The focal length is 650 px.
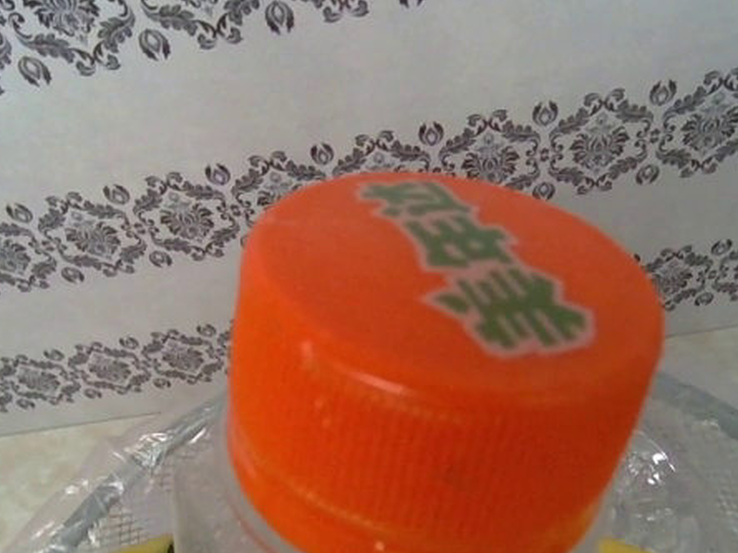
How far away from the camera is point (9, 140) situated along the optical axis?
0.339 m

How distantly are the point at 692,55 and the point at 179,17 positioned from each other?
9.55 inches

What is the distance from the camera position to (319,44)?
12.18 inches

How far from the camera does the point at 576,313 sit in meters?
0.063

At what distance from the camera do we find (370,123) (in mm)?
343

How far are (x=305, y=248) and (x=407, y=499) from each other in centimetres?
2.7

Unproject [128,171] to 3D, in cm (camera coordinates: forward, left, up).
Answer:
(35.8, 13.0, 5.6)

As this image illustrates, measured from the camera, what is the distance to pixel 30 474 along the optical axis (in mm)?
534

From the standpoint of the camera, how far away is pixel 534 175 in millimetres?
376

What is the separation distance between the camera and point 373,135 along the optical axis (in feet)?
1.145

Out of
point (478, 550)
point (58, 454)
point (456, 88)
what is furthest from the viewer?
point (58, 454)

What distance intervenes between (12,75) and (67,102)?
2.5 centimetres

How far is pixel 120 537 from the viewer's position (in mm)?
201

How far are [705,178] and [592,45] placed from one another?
4.91 inches

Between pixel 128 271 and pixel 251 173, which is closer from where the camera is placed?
pixel 251 173

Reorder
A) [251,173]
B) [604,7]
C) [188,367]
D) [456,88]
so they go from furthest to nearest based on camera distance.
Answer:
[188,367] → [251,173] → [456,88] → [604,7]

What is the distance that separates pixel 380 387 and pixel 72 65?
31.2 centimetres

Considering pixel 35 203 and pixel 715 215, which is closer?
pixel 35 203

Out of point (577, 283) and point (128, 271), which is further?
point (128, 271)

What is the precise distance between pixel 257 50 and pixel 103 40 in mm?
69

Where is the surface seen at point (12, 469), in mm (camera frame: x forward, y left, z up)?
(540, 302, -163)

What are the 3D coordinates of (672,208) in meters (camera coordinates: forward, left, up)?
(0.401, -0.186, 0.041)

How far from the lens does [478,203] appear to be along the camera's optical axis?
0.081 m
